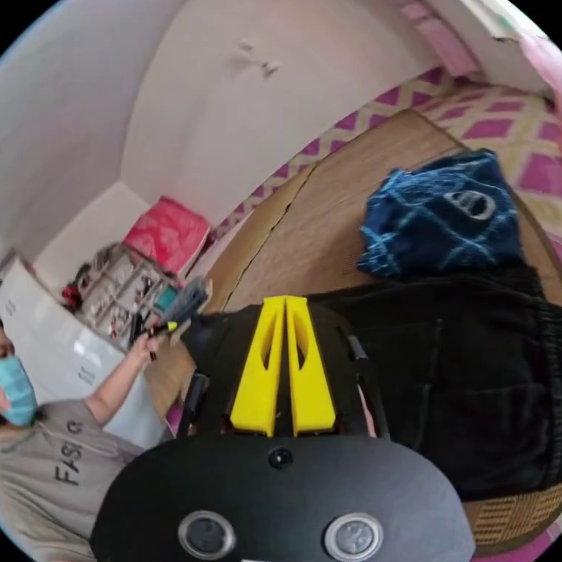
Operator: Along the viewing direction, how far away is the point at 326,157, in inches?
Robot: 71.0 in.
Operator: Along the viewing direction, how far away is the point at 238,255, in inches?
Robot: 60.3 in.
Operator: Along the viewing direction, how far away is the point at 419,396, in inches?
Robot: 7.8 in.
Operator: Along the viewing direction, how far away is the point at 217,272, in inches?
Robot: 66.3 in.
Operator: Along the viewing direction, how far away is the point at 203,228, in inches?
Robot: 128.0 in.
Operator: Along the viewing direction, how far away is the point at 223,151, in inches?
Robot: 88.4 in.
